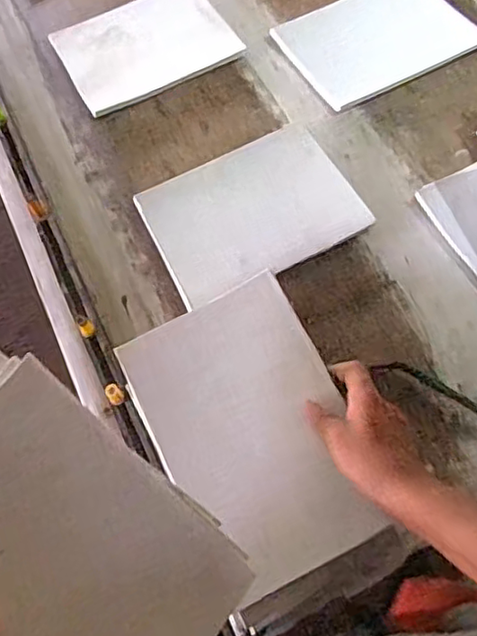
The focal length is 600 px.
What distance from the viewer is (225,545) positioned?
1.786 ft

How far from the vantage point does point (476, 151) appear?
33.13 inches

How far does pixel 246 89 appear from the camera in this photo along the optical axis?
89.0cm

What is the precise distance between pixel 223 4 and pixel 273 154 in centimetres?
32.8

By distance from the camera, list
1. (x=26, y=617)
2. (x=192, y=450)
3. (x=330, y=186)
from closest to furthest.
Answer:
(x=26, y=617) → (x=192, y=450) → (x=330, y=186)

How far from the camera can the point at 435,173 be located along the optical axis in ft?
2.698

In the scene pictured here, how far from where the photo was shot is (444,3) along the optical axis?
0.916 meters

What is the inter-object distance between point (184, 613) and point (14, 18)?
3.030ft

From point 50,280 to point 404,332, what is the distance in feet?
1.491

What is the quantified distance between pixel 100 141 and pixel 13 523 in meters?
0.549

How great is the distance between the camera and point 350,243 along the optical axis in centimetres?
79.2

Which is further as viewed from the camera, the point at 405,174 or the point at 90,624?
the point at 405,174

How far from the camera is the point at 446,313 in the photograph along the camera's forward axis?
30.02 inches

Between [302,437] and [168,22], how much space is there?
0.696 m

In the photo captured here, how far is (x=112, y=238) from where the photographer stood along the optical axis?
2.680 feet

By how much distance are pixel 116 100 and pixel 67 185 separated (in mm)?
163

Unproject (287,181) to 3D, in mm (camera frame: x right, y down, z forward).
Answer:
(67, -190, 824)

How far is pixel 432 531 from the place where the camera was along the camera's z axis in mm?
531

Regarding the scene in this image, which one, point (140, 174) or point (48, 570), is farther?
point (140, 174)

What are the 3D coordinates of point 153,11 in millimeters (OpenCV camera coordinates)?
(-142, -514, 939)

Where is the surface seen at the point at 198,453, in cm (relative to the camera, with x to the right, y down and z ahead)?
(-4.1, 13.2, 63.3)

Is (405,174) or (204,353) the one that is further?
(405,174)

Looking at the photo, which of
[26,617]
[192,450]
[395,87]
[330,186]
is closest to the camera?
[26,617]
